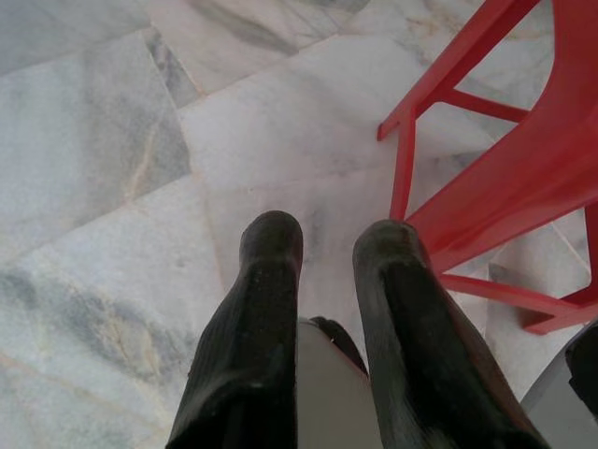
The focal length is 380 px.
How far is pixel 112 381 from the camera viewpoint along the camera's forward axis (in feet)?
1.659

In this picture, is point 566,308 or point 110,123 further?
point 110,123

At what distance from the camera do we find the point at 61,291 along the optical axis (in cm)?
53.5

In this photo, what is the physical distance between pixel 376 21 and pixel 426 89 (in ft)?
1.174

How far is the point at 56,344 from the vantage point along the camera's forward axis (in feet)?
1.676

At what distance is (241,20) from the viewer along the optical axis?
0.751 metres

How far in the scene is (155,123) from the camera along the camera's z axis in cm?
64.7

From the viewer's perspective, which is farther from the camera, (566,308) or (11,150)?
(11,150)

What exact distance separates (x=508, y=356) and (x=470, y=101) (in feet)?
1.347

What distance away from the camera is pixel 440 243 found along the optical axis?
0.412 m

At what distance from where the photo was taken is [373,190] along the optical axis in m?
0.659

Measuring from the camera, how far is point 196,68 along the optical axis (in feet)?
2.281

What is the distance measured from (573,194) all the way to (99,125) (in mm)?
664

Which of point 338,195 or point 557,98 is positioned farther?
point 338,195

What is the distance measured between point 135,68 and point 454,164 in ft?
2.012

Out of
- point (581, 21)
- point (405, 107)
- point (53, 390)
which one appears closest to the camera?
point (581, 21)

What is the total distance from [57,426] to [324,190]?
50.1cm

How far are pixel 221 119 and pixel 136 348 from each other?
0.397 meters

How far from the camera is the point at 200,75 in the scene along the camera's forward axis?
0.692 m

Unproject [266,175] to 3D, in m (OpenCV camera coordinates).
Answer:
(-0.060, -0.081, 0.641)

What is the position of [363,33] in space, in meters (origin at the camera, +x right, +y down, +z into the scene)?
(0.130, -0.400, 0.790)

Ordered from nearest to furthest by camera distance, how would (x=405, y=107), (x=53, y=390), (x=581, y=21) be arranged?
1. (x=581, y=21)
2. (x=53, y=390)
3. (x=405, y=107)

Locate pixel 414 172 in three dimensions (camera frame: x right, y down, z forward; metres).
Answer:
(0.204, -0.092, 0.684)
